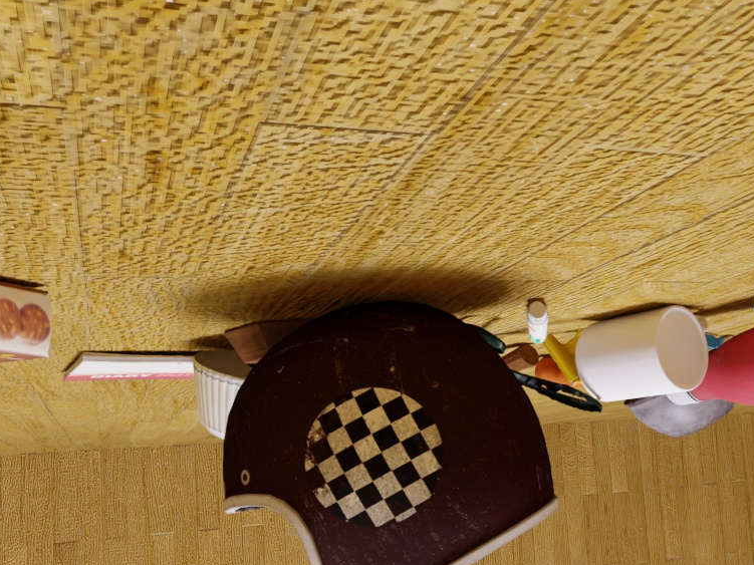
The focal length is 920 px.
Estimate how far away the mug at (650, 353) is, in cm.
82.4
